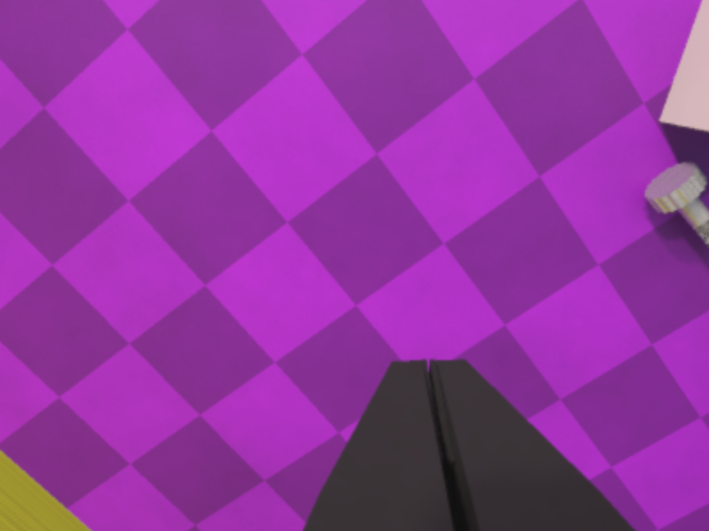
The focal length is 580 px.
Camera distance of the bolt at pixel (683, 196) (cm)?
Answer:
I'd estimate 19.6 centimetres.
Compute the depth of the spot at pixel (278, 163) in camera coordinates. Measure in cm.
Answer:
About 21.8 centimetres.
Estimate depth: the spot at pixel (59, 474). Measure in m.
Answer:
Approximately 0.270 metres.
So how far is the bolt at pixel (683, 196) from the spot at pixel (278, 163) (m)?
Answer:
The distance is about 0.144 metres.
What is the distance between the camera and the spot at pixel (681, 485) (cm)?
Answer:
It's 25.6 centimetres away.
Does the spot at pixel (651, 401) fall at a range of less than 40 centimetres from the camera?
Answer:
yes
